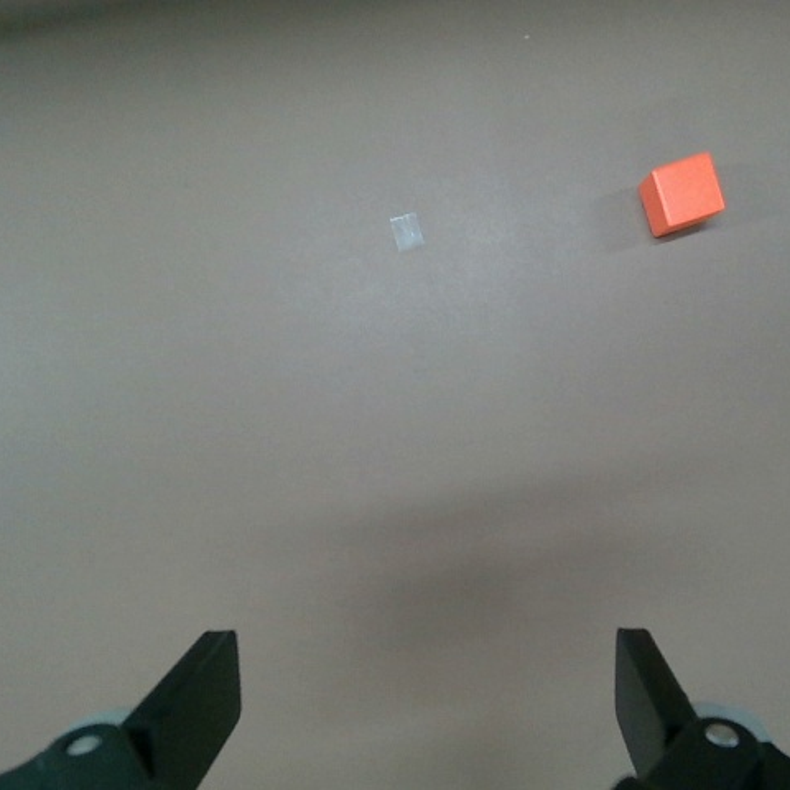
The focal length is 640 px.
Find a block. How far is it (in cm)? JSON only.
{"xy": [682, 196], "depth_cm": 51.9}
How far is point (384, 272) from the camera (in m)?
0.574
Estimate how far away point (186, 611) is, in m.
0.600
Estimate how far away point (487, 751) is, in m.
0.607
